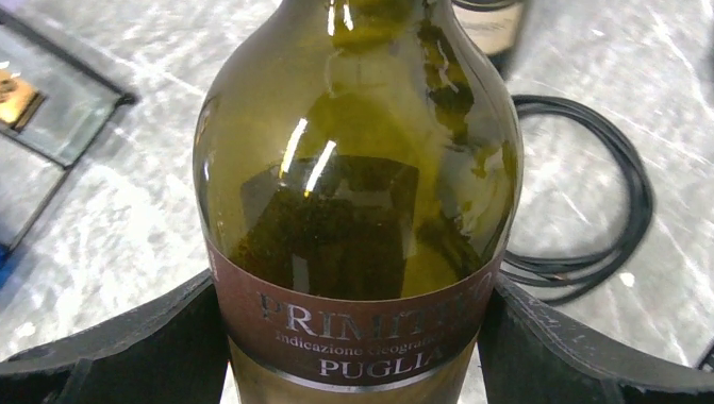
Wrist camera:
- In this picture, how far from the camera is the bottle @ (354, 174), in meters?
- I'd estimate 0.077 m.
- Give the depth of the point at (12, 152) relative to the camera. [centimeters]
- That's 45.7 cm.
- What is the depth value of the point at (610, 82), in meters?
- About 0.385 m from the camera.
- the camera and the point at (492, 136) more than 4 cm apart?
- Yes
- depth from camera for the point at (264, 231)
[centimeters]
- The point at (264, 231) sits about 8.2 cm away.
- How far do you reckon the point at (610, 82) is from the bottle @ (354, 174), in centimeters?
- I'd say 39.0 cm.
